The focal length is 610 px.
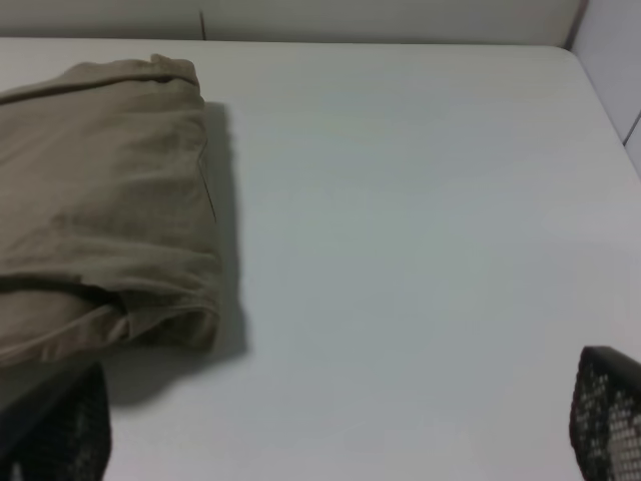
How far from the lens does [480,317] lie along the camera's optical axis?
0.46 m

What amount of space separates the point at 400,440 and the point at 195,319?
15.5 cm

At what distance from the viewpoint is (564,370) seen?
433mm

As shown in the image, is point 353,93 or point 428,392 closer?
point 428,392

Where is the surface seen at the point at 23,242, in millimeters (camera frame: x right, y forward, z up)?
(-189, 390, -1)

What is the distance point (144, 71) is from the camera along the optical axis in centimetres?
54.1

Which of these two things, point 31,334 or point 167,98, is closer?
point 31,334

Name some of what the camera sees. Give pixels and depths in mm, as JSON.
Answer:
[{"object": "jeans", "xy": [100, 210], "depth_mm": 419}]

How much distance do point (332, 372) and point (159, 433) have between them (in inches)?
4.66

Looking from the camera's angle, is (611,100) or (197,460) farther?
(611,100)

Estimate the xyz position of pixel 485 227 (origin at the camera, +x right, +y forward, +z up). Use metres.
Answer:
(0.137, 0.516, 0.011)

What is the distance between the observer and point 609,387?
3.89 inches

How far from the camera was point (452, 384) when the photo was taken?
0.42 meters

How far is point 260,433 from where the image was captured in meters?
0.39

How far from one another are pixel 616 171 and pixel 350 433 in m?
0.36

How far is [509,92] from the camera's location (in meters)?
0.64

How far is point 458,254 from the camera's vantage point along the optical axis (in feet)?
1.63

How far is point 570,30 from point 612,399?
2.237 ft
